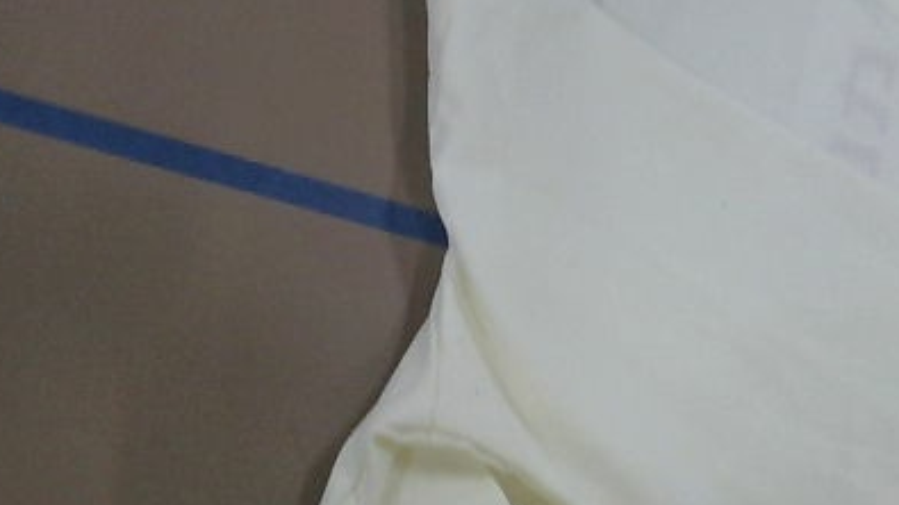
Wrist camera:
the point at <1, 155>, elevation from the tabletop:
0.00 m
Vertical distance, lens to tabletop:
0.31 m
